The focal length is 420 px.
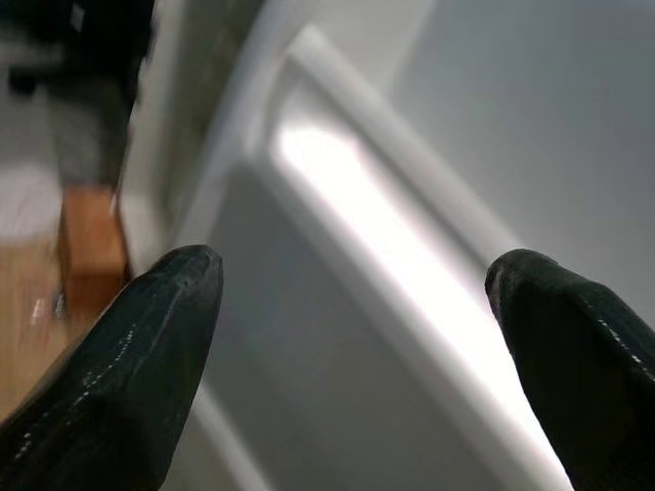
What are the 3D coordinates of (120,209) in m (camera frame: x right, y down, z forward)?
(-0.434, -0.062, 0.851)

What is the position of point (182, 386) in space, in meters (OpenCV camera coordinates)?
(-0.027, 0.027, 0.075)

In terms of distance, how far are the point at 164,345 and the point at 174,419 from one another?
0.053 ft

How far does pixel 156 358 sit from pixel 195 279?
1.9 cm

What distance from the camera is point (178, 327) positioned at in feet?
0.23

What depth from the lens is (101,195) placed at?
886 mm

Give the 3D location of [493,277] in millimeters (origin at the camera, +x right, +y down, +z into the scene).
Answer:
(39, 9, 97)

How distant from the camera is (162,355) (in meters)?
0.07

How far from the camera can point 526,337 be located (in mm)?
85

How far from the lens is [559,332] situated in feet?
0.24

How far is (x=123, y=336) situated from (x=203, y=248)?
34 millimetres

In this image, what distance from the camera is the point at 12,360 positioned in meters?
0.80

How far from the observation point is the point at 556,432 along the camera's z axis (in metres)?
0.07

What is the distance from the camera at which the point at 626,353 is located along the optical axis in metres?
0.06

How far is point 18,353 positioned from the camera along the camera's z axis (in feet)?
2.65

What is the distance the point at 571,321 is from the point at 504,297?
0.073ft
